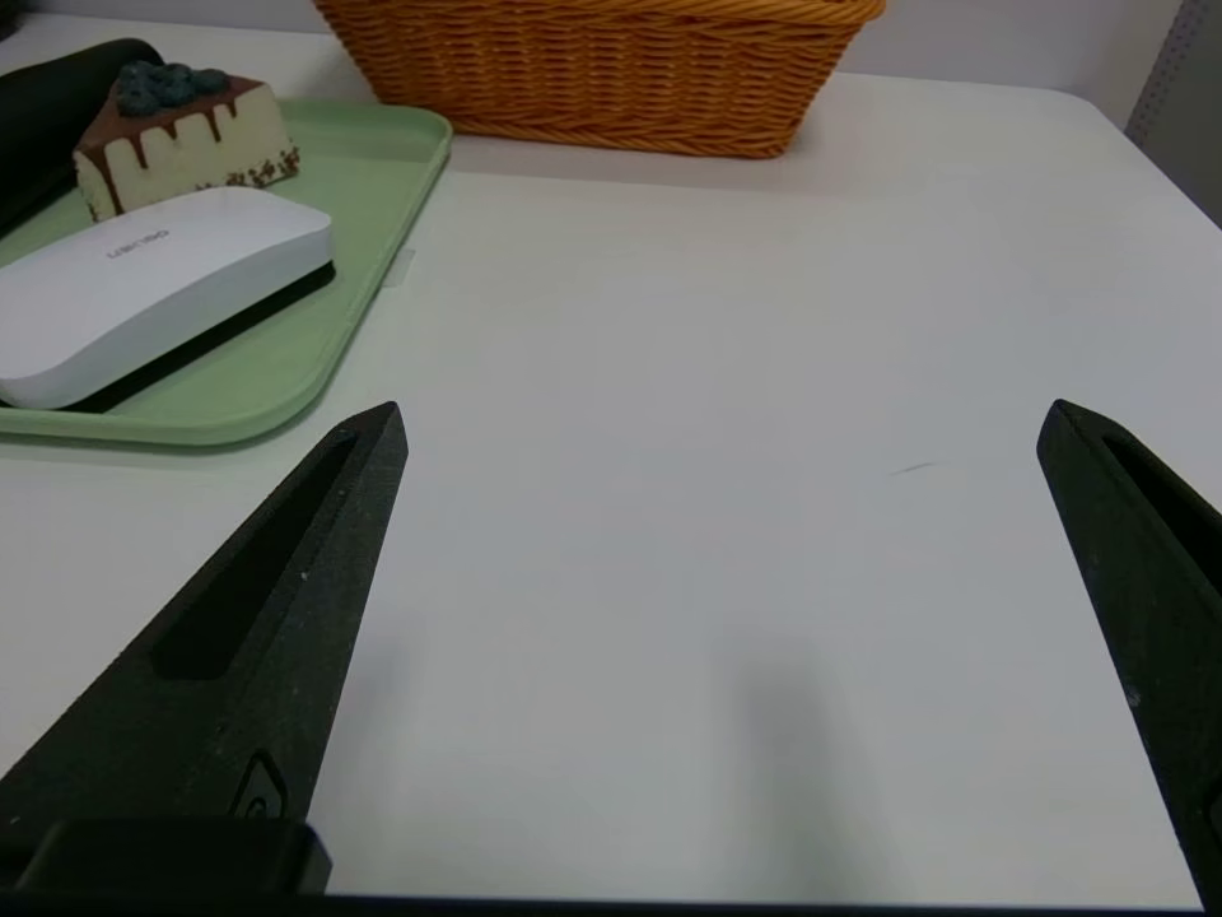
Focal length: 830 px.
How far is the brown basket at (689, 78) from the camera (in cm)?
42.7
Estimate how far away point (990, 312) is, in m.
0.348
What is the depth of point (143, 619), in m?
0.211
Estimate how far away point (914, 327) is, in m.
0.335
